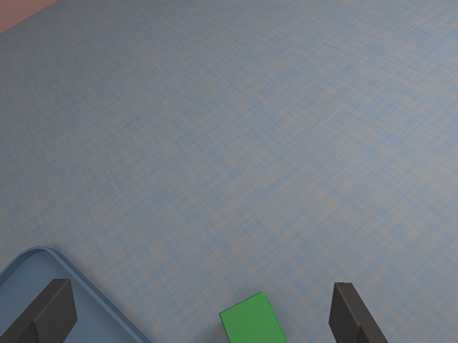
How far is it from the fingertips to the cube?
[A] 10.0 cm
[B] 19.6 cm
[A]

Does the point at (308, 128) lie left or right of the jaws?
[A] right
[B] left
[A]

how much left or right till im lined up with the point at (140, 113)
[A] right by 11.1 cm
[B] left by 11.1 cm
[B]

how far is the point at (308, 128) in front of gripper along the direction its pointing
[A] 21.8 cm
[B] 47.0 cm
[A]

